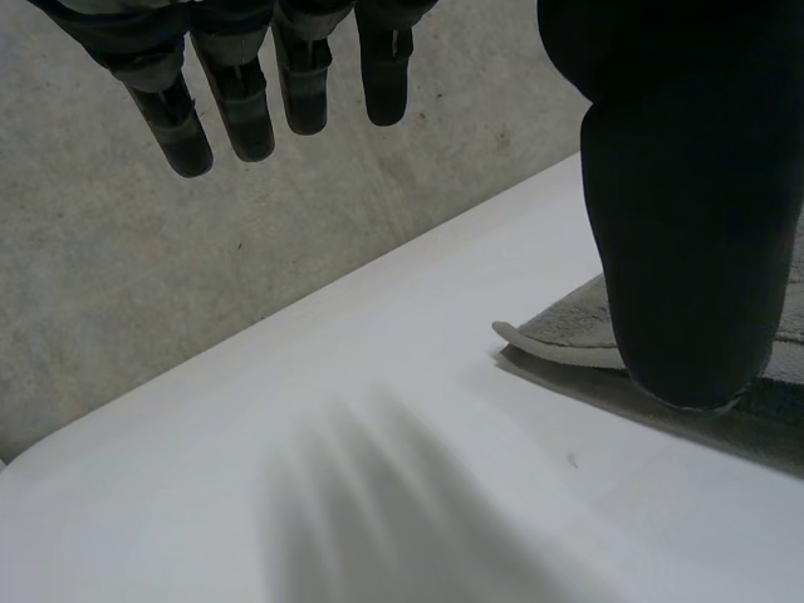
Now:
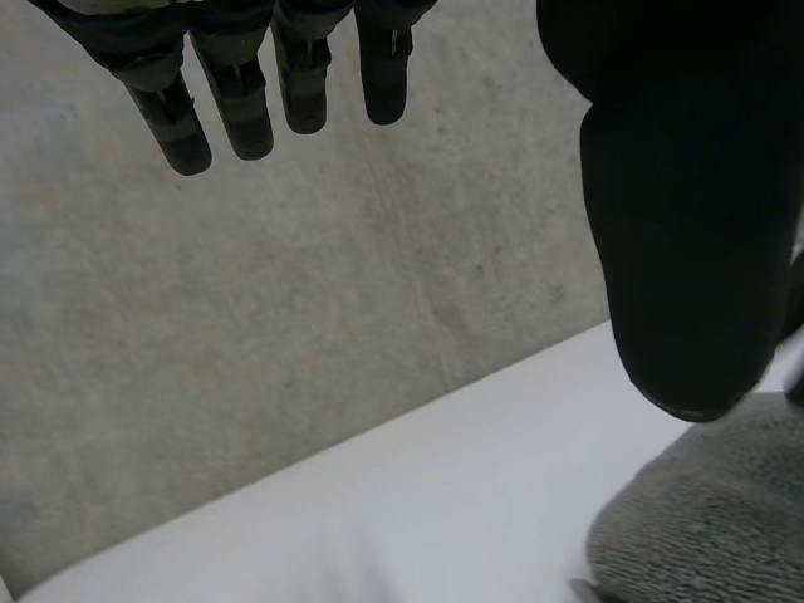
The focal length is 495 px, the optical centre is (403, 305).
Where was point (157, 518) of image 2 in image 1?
[130, 382]
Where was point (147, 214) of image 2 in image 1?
[56, 69]
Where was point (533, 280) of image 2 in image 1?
[477, 127]
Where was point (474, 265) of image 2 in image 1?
[416, 113]
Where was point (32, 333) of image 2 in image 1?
out of view
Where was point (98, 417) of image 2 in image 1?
[50, 291]
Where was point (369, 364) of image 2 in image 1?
[320, 221]
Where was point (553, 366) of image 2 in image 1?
[499, 207]
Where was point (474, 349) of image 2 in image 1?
[423, 201]
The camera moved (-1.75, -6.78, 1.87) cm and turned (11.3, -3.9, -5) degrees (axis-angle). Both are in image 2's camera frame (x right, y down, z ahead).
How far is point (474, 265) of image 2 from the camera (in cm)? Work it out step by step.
Same point in image 1: (416, 113)
Lens distortion: small
Corrected for the turn = (416, 113) rotated by (-11.3, 3.9, 5) degrees = (460, 221)
Disparity in y = 221 - 265 = -44 px
Pixels from centre = 221 - 305 = -84 px
Depth = (focal length × move down - pixels from centre × move ahead) / disparity = (495 × (-6.78) - (-84) × 1.87) / (-44) = (-3356.1 - (-157.08)) / (-44) = -3199.02 / (-44) = 72.7 cm
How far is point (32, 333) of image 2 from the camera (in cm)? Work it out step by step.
Same point in image 1: out of view, so can't triangulate
Depth by eye ≈ 55.6 cm
